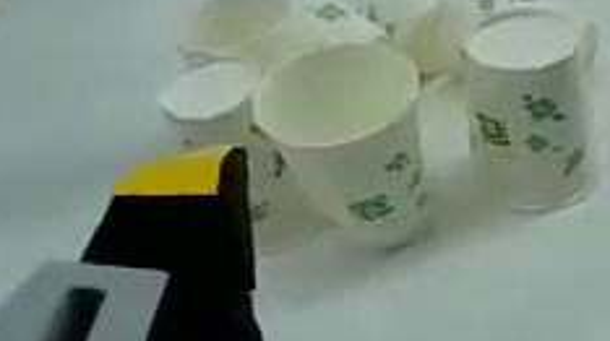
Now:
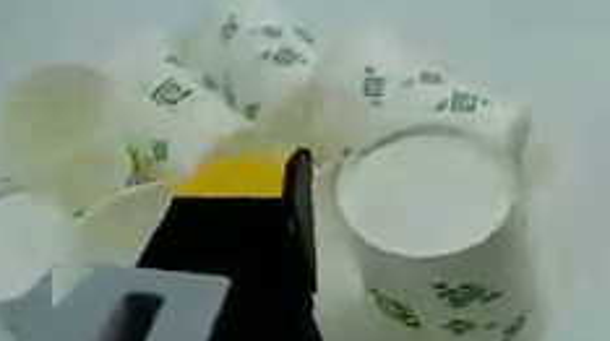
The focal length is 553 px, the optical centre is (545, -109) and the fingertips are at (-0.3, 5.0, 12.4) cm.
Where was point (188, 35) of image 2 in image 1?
out of view
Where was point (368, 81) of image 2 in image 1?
[482, 0]
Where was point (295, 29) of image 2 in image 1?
out of view
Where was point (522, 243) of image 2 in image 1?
[586, 102]
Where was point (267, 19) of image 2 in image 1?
out of view
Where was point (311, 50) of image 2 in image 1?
out of view
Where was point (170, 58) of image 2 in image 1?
out of view
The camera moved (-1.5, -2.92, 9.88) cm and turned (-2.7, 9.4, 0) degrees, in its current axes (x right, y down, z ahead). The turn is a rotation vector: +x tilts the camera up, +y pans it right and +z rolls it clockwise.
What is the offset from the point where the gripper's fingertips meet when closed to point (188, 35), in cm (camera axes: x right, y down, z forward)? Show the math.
Same point in image 1: out of view, so can't triangulate
Estimated depth ≈ 23.7 cm
Right of the camera ≈ -18.5 cm
Down from the camera ≈ 7.5 cm
From the fingertips = (right, down, depth) - fingertips = (-18.5, 7.5, 23.7) - (-0.3, 5.0, 12.4) = (-18.2, 2.5, 11.3) cm
If I closed now, would that point be between the fingertips? no
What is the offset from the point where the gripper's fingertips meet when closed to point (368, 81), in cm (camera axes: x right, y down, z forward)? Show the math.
Same point in image 1: (482, 0)
Lens distortion: too large to triangulate
Estimated depth ≈ 20.7 cm
Right of the camera ≈ -7.2 cm
Down from the camera ≈ 7.7 cm
From the fingertips = (right, down, depth) - fingertips = (-7.2, 7.7, 20.7) - (-0.3, 5.0, 12.4) = (-6.9, 2.7, 8.3) cm
If I closed now, would that point be between the fingertips? no
